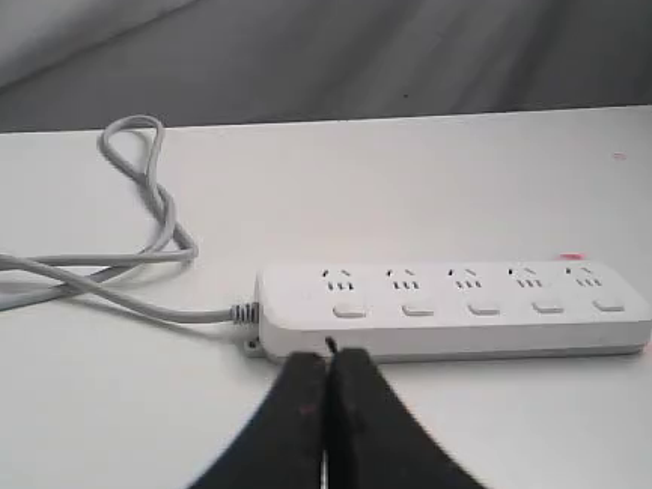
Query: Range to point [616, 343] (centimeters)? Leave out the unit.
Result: 45.5
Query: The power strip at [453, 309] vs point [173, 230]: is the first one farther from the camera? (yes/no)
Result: No.
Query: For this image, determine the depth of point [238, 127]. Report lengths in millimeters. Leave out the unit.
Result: 699
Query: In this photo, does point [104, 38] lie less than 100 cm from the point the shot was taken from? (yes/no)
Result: Yes.
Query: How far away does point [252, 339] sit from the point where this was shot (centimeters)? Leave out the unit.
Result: 42.4
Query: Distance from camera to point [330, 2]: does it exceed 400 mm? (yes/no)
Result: Yes.
